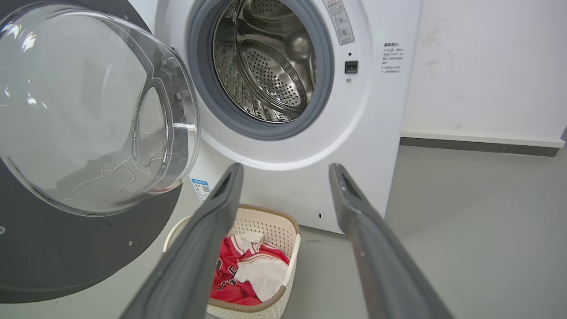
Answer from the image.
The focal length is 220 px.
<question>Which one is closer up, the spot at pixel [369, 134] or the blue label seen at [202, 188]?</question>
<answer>spot at pixel [369, 134]</answer>
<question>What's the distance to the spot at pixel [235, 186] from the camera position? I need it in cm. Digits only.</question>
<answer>9.8</answer>
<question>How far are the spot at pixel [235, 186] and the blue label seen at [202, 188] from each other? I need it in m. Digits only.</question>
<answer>0.708</answer>
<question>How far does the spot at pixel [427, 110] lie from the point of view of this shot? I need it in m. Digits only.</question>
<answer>0.903</answer>
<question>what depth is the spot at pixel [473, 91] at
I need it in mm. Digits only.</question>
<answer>807</answer>
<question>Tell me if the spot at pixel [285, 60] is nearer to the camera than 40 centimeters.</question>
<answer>No.</answer>
